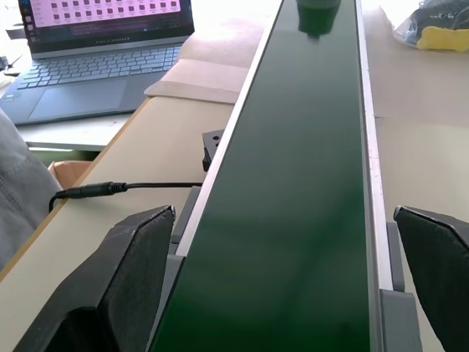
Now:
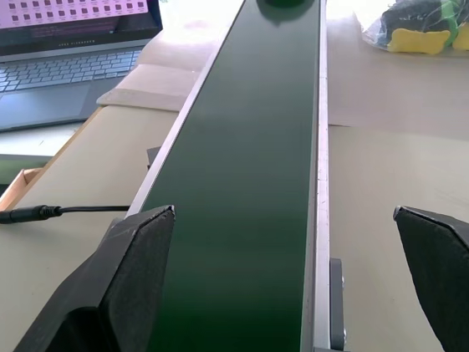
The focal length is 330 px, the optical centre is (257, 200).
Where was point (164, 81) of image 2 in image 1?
[206, 74]
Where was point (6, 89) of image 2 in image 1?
[48, 83]
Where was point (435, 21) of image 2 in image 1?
[466, 19]
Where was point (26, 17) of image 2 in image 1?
[66, 15]
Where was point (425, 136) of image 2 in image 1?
[457, 127]
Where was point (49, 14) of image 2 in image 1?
[88, 13]
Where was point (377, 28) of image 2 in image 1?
[407, 26]
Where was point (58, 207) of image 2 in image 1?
[124, 184]
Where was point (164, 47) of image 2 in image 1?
[203, 43]
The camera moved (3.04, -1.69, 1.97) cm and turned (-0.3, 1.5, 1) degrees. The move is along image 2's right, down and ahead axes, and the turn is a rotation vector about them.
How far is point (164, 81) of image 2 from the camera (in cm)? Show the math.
Match in image 1: (206, 74)
Lens distortion: small
Without the rotation = (206, 74) rotated by (0.3, -1.5, -1) degrees = (195, 72)
Shift in x = 195 - 164 = 31 px
Pixels from centre = 195 - 257 = -62 px
Depth = (focal length * move right - pixels from centre * move ahead) / shift = (330 * 3.04 - (-62) * 1.97) / 31 = (1003.2 - (-122.14)) / 31 = 1125.34 / 31 = 36.3 cm
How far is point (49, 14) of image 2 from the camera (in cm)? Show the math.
Match in image 1: (88, 13)
Lens distortion: small
Without the rotation = (88, 13) rotated by (0.3, -1.5, -1) degrees = (73, 11)
Shift in x = 73 - 49 = 24 px
Pixels from centre = 73 - 257 = -184 px
Depth = (focal length * move right - pixels from centre * move ahead) / shift = (330 * 3.04 - (-184) * 1.97) / 24 = (1003.2 - (-362.48)) / 24 = 1365.68 / 24 = 56.9 cm
